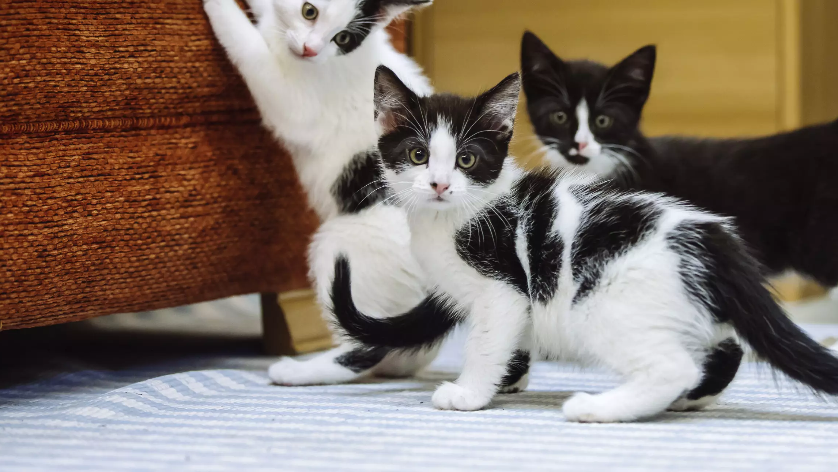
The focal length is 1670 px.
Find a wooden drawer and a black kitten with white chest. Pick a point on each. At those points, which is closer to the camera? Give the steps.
Wooden drawer: at (615, 26), depth ≈ 135.9 cm
Black kitten with white chest: at (754, 175), depth ≈ 113.0 cm
Compare the depths: 113.0 < 135.9
Closer to the camera: black kitten with white chest
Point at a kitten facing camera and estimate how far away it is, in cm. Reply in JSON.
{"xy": [574, 274], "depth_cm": 93.5}
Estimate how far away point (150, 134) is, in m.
1.025
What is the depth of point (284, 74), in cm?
105.8
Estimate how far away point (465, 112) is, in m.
0.970
